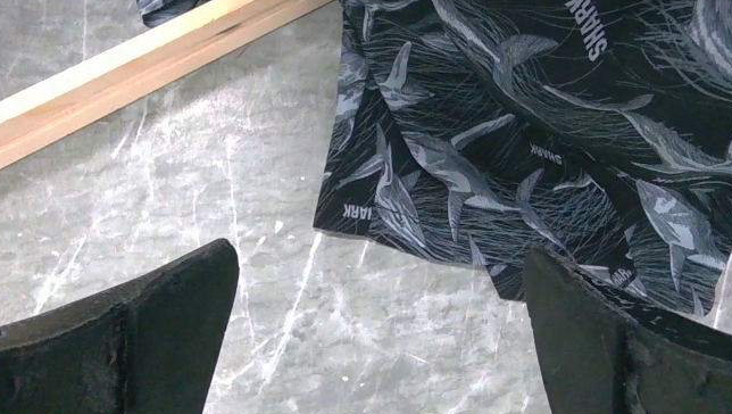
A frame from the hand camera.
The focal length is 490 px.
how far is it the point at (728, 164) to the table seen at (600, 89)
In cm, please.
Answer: around 6 cm
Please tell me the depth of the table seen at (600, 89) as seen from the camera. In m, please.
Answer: around 0.15 m
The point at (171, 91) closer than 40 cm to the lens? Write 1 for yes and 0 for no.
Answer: 1
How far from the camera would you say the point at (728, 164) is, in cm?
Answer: around 16 cm
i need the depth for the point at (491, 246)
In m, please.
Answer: around 0.31 m
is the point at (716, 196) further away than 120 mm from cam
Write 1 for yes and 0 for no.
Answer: 1
